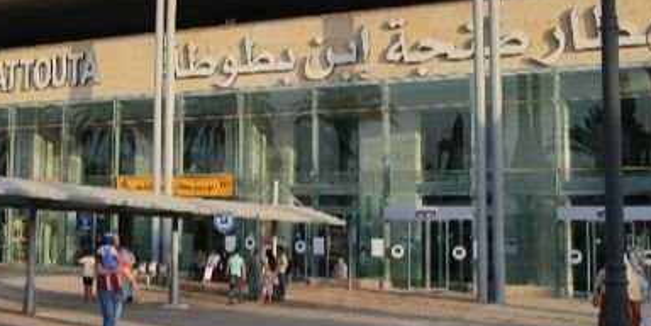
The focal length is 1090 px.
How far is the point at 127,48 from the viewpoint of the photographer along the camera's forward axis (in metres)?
40.1

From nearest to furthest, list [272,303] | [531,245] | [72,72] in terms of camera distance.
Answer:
[272,303] → [531,245] → [72,72]

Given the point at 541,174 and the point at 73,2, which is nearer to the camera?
the point at 541,174

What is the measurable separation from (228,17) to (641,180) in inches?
805

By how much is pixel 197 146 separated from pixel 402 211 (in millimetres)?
8674

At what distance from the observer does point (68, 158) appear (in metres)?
42.1

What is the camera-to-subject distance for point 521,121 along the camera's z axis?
33449mm

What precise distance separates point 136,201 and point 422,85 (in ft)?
45.1

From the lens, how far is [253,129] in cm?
3787

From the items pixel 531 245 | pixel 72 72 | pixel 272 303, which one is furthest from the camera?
pixel 72 72

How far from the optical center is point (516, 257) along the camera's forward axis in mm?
33115

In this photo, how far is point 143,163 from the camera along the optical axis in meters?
40.3

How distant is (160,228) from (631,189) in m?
14.9

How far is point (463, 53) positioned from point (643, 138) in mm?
5807

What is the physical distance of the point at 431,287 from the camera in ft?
112

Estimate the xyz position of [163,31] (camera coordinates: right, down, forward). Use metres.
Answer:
(-5.49, -4.45, 36.49)

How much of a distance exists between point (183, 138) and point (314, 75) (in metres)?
6.12

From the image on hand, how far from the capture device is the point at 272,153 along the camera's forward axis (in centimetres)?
3783

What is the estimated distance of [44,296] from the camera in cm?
2810

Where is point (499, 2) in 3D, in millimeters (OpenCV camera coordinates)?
(5151, -4771, 32580)

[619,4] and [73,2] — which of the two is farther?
[73,2]

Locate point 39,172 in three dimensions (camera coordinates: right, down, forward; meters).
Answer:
(-11.42, 0.38, 42.92)

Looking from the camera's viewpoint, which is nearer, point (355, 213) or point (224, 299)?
point (224, 299)
